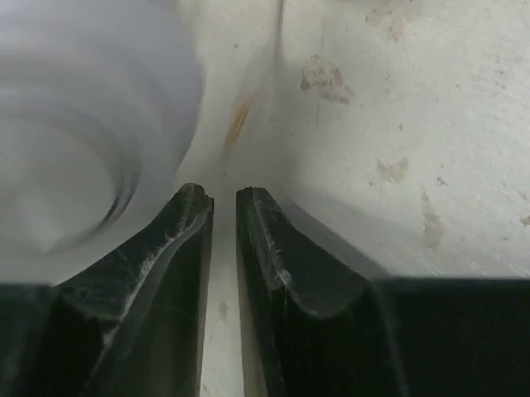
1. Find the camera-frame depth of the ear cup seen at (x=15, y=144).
The distance from the camera to the ear cup seen at (x=15, y=144) comes out to 10.8 centimeters.
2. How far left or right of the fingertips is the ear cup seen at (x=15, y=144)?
The off-center distance of the ear cup seen at (x=15, y=144) from the gripper centerline is 4.2 centimeters to the left.
